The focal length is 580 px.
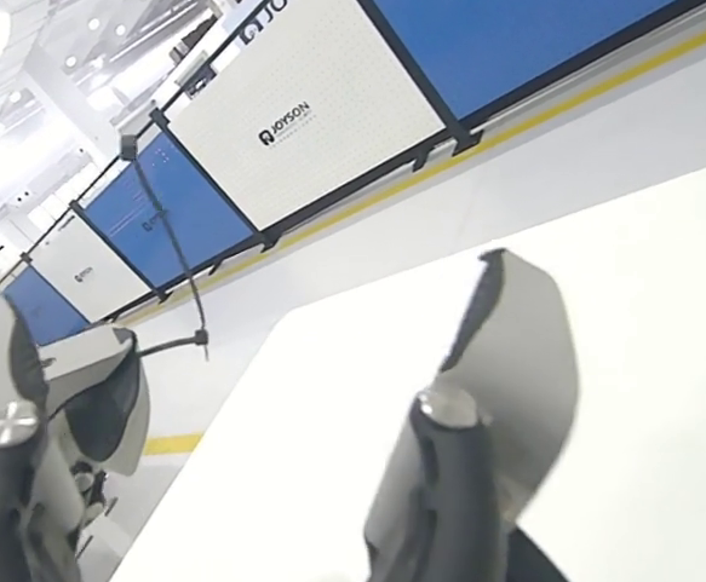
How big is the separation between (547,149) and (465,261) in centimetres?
168.9

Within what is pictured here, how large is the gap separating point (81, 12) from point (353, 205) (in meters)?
5.680

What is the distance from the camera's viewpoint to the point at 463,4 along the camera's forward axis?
88.63 inches

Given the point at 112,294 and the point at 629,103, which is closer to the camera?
the point at 629,103

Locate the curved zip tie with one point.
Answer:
(194, 293)

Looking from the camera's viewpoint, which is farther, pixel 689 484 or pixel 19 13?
pixel 19 13

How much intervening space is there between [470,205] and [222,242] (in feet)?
5.721

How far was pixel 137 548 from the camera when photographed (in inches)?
21.85

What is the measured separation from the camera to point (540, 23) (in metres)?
2.250

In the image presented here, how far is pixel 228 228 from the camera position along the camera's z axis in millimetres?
3305

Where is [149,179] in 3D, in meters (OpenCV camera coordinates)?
(-1.255, -0.696, 3.210)

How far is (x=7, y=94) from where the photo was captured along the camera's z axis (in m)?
6.020

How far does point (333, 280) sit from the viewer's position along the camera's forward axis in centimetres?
240.0

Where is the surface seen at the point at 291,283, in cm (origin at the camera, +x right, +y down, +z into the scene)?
(-30.5, -3.6, 262.8)

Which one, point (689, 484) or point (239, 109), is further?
point (239, 109)

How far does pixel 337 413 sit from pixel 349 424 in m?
0.027

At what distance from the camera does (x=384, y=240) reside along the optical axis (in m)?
2.385

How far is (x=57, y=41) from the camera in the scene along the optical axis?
6.143 m
